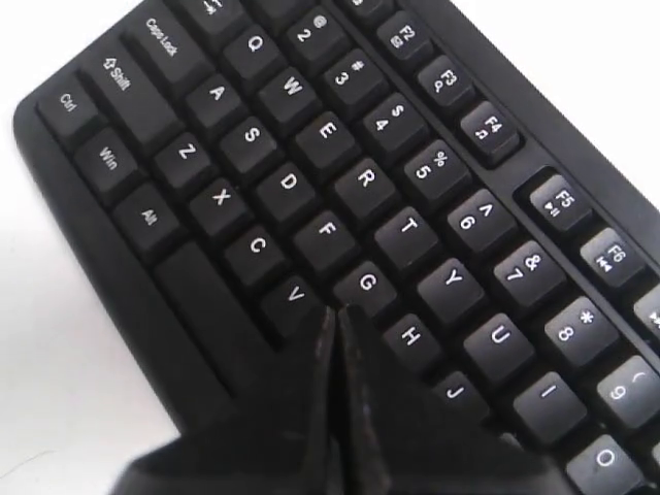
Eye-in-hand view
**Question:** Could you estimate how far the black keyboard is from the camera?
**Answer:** Around 15.6 centimeters

